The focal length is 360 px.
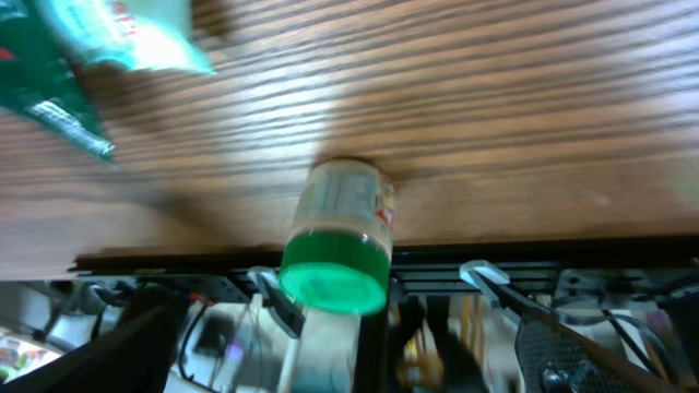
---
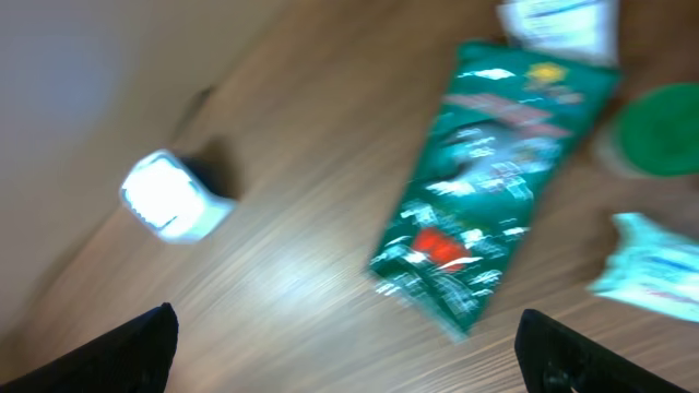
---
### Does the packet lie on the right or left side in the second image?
right

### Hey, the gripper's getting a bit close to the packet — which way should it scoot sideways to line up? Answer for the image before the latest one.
left

